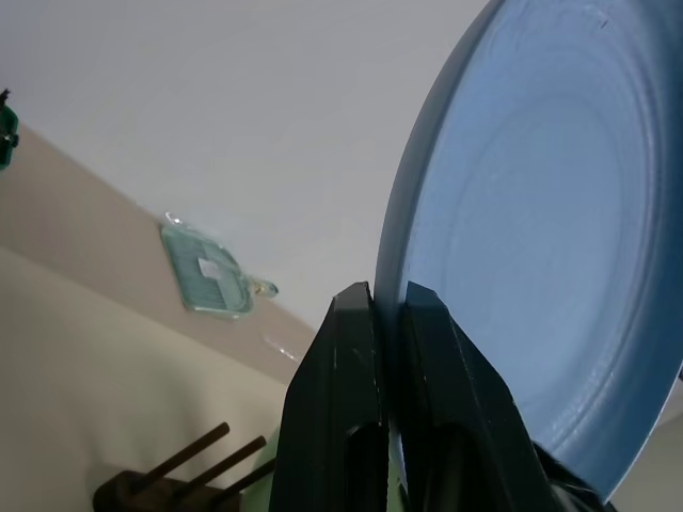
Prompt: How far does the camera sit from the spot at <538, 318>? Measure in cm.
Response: 16.0

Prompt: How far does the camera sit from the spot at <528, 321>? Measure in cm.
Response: 15.6

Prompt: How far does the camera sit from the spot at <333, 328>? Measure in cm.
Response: 7.5

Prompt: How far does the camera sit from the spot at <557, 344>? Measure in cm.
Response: 17.6

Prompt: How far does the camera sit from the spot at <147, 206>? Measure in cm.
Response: 57.9

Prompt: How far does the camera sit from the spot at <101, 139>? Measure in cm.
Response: 50.0

